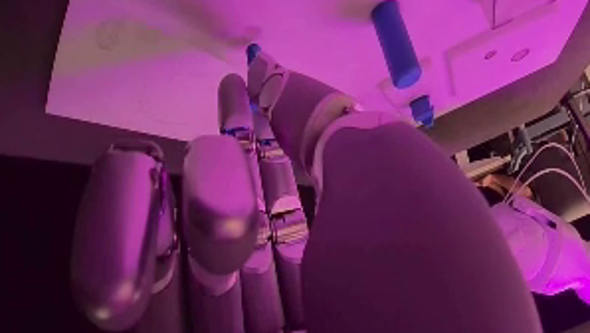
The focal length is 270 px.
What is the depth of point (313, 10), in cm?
13.8
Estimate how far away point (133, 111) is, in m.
0.156
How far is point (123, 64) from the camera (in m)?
0.119
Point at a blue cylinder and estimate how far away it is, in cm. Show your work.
Location: (387, 18)
Edges: (382, 1), (410, 86)
Apparent span = √((410 - 382)² + (86 - 1)²) = 89 px
Actual span ≈ 4.4 cm
Depth = focal length × actual span / apparent span = 270 × 4.4 / 89 = 13.3 cm
